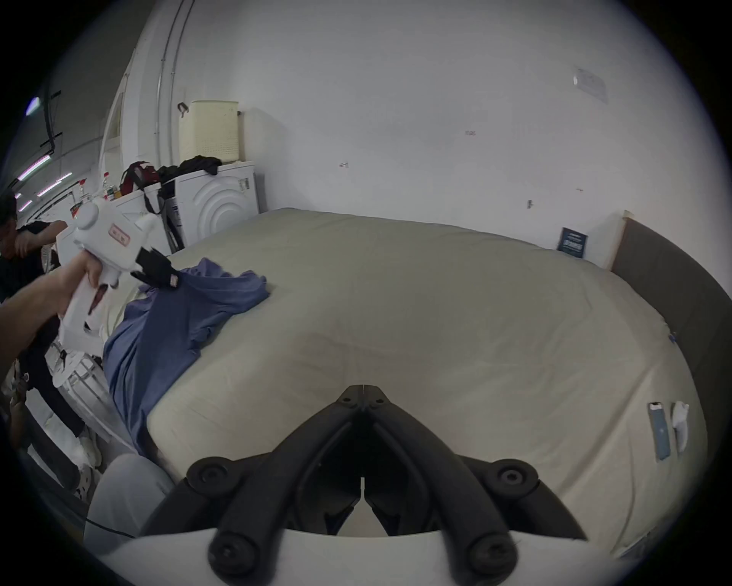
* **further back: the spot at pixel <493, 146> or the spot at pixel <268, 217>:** The spot at pixel <268, 217>.
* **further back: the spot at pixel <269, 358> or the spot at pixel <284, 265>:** The spot at pixel <284, 265>.
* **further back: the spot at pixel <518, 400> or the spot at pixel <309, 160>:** The spot at pixel <309, 160>.
